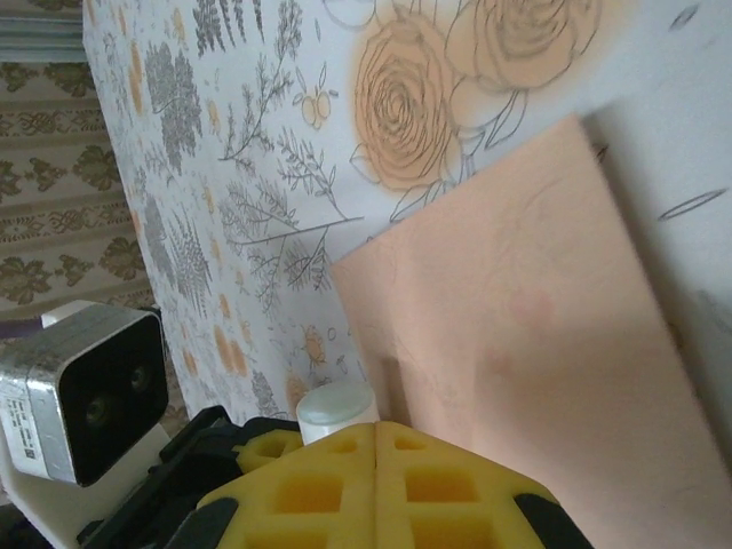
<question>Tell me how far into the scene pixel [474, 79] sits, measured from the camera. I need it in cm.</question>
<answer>around 9.3cm</answer>
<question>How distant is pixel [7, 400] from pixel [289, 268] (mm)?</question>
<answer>around 109mm</answer>
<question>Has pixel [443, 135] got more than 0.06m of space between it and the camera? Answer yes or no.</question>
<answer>yes</answer>
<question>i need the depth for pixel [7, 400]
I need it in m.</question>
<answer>around 0.117m</answer>
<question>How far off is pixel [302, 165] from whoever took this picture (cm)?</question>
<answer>around 16.6cm</answer>
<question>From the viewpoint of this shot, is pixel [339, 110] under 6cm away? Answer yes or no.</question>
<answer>no</answer>
